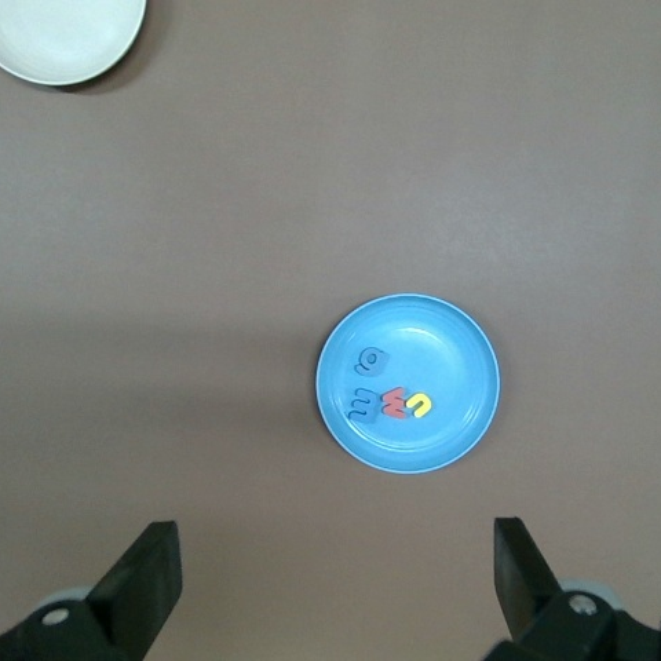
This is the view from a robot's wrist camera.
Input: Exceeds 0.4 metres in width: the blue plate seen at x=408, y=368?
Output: no
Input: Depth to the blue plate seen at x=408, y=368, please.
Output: around 23 inches
